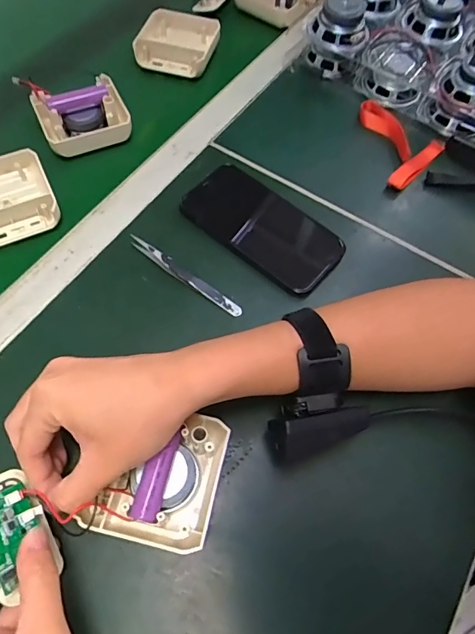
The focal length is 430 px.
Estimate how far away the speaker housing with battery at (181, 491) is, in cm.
31.0
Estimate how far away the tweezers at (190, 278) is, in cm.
40.1
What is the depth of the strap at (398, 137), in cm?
49.6
